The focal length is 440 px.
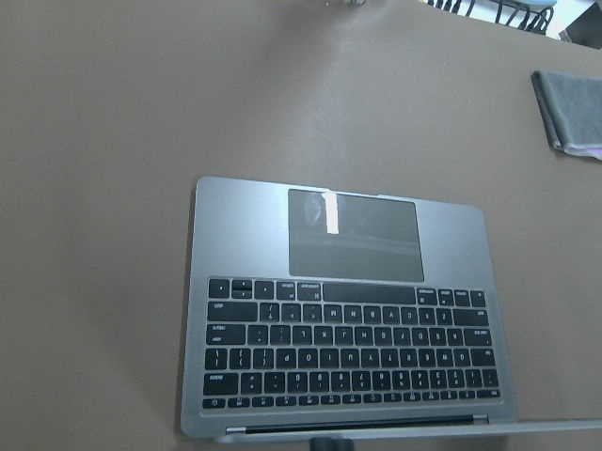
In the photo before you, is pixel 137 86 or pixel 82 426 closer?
pixel 82 426

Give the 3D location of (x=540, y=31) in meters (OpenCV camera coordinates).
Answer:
(0.396, -0.326, 0.722)

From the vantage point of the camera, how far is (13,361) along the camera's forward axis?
0.312m

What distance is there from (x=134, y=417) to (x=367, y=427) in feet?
0.604

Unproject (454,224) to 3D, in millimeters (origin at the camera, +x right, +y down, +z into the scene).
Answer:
(162, -4, 461)

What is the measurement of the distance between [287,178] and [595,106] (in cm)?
47.0

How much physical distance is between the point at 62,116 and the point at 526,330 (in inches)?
19.40

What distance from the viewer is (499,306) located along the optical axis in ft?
1.460

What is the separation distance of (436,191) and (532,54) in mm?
301

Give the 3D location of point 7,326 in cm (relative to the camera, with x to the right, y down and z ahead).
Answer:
(-21.5, 7.2, 31.9)

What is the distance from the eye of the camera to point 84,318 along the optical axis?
33.5 centimetres

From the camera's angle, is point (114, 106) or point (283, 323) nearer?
point (283, 323)

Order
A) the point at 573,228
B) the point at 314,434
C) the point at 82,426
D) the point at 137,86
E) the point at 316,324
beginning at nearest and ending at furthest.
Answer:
the point at 82,426
the point at 314,434
the point at 316,324
the point at 137,86
the point at 573,228

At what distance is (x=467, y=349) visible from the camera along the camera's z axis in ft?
1.361

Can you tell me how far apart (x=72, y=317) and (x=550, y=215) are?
0.512m

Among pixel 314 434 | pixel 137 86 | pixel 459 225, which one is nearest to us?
pixel 314 434

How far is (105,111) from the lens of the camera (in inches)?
15.56

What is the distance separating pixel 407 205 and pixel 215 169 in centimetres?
19.7

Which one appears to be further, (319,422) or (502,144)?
(502,144)

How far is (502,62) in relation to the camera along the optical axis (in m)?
0.585

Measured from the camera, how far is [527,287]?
0.473 meters

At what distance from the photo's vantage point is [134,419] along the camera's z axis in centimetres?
32.3

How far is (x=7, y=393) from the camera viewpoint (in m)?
0.305
